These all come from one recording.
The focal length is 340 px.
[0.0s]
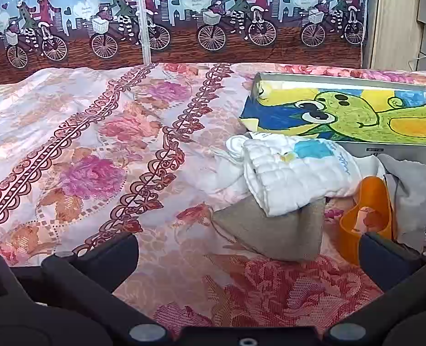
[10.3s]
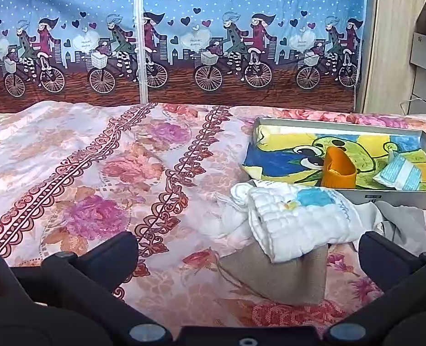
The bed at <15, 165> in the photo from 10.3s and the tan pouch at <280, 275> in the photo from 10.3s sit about 19 in from each other.
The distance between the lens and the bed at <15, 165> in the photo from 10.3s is 21 in.
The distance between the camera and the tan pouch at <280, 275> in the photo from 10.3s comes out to 13 in.
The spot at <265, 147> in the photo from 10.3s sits 24 in from the camera.
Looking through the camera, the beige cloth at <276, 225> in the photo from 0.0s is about 13 in away.
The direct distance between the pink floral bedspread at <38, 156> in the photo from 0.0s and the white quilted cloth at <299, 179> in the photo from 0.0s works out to 14 in.
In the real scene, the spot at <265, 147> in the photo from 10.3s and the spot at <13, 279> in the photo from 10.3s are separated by 22 in, point to point.
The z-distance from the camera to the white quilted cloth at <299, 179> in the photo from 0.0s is 13 in.
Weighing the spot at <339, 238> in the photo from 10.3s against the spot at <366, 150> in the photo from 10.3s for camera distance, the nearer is the spot at <339, 238> in the photo from 10.3s.
